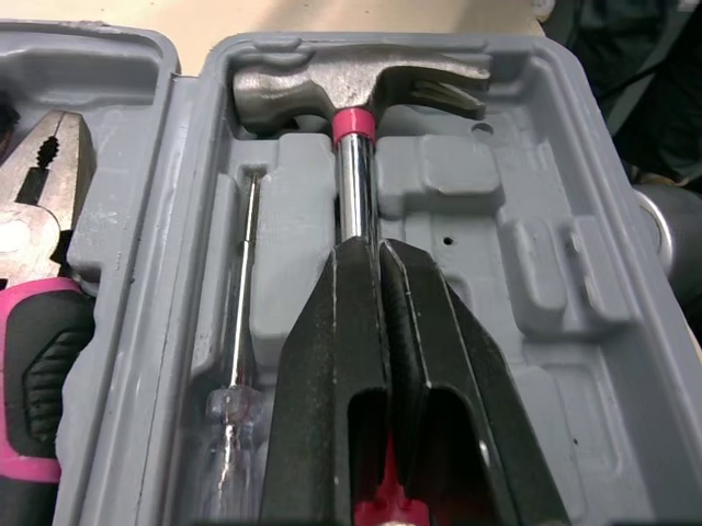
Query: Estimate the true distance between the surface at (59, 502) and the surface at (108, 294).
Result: 0.044 m
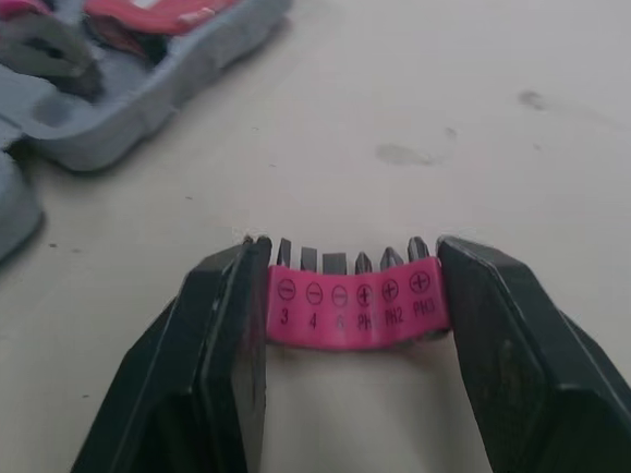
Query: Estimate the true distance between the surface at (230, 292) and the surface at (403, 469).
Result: 0.048 m
